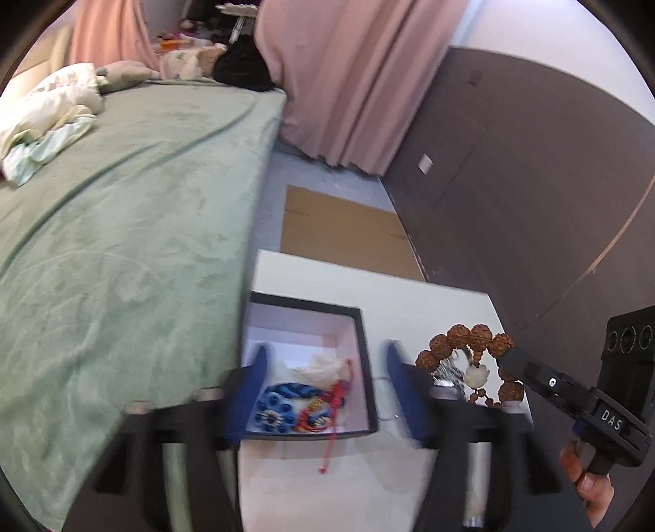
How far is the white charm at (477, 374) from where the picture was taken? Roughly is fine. 14 centimeters
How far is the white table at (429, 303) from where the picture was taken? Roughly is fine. 37 centimeters
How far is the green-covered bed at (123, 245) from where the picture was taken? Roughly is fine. 24 centimeters
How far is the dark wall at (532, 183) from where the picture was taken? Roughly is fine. 61 centimeters
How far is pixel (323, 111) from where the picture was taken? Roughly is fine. 127 centimeters
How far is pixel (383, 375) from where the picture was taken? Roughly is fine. 27 centimeters
